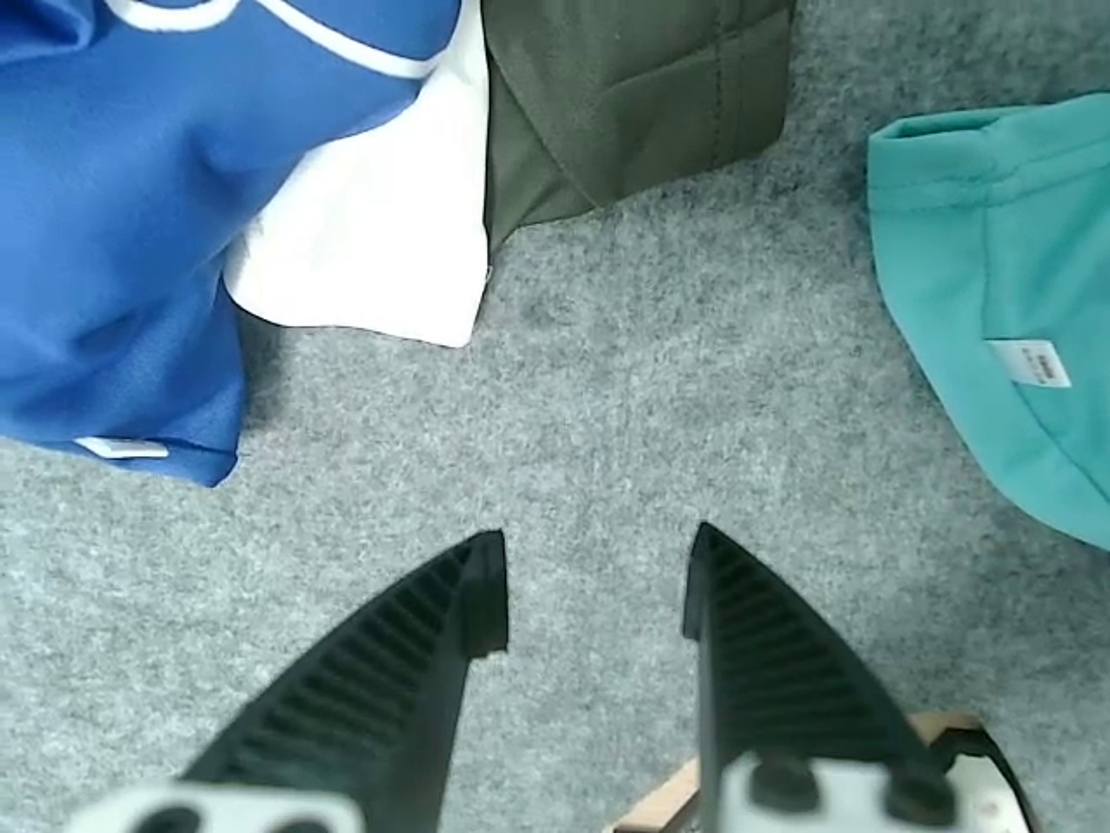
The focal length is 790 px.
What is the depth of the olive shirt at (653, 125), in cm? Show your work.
Real span ≈ 6.5 cm
Edges: (489, 125), (783, 125)
Apparent span = 783 - 489 = 294 px
Depth = focal length * real span / apparent span = 790 * 6.5 / 294 = 17.5 cm
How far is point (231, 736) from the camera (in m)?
0.085
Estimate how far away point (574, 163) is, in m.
0.173
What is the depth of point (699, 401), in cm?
20.4
